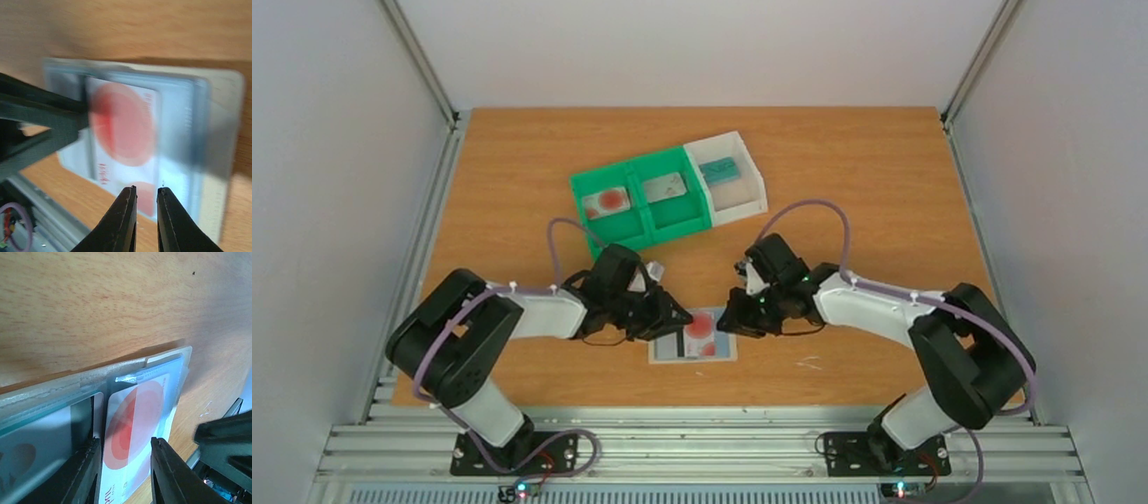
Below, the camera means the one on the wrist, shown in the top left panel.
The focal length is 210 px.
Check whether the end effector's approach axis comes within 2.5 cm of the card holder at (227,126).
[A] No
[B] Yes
A
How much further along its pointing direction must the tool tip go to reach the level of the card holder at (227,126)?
1.3 cm.
